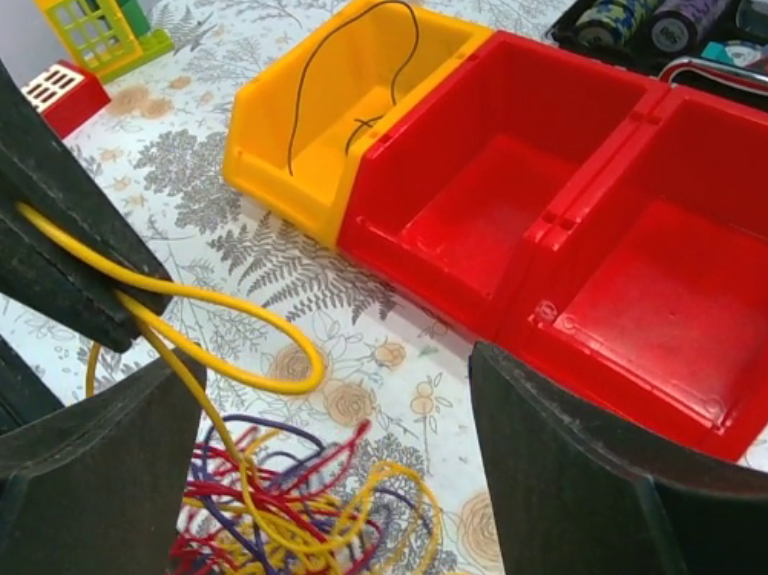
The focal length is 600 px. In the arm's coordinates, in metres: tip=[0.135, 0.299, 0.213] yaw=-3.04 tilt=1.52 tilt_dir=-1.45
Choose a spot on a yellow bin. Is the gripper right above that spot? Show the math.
Yellow bin: at (342, 109)
Going straight down, the gripper lands at: (424, 549)
Offset right in the picture ~ -0.040 m
Offset up in the picture ~ 0.332 m
Picture right, in the arm's axes = (cos(yaw), sin(yaw)) = (cos(-3.04), sin(-3.04)) = (-0.995, -0.101)
Picture up, in the arm's axes = (-sin(yaw), cos(yaw)) = (0.101, -0.995)
Move = offset right * picture right + offset up * picture up = -0.040 * (-0.995, -0.101) + 0.332 * (0.101, -0.995) = (0.073, -0.326) m
New position = tip + move = (0.135, 0.299) + (0.073, -0.326) = (0.208, -0.027) m
Length of the move = sqrt(0.073**2 + (-0.326)**2) = 0.334 m
Lined up (within 0.02 m)? 0.334 >= 0.02, so no
